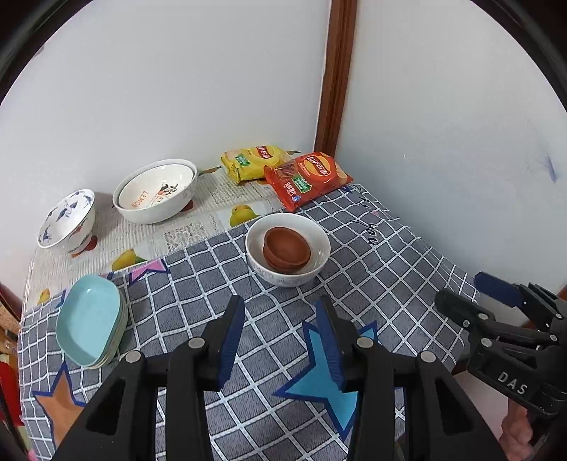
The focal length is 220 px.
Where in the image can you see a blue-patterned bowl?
(67, 222)

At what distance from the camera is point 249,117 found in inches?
20.28

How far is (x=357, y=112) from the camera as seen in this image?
53.5 cm

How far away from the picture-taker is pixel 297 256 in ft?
1.06

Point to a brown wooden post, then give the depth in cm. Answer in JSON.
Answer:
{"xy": [337, 75], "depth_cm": 48.9}

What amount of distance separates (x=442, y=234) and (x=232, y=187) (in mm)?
549

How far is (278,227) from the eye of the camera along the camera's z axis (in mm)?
338

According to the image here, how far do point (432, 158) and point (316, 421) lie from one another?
573 millimetres

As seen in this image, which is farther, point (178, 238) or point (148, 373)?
point (178, 238)

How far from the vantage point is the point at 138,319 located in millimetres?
266

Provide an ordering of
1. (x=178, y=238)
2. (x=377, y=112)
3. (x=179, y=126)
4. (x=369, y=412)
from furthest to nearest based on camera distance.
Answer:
(x=377, y=112), (x=179, y=126), (x=178, y=238), (x=369, y=412)

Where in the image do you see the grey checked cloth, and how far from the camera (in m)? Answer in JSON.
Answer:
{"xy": [390, 270], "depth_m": 0.362}

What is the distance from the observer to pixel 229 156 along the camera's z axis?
495 mm

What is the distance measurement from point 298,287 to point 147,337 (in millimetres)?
239

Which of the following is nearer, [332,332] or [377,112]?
[332,332]

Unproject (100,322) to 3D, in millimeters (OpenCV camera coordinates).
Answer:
(-280, 118, 237)

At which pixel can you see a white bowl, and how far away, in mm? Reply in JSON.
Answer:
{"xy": [321, 262], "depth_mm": 311}

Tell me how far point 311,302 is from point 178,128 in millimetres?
485

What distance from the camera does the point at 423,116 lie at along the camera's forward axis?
36.8 cm

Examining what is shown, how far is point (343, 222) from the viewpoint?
43.1 centimetres

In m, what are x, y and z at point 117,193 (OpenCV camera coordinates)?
(-0.357, -0.118, 0.369)
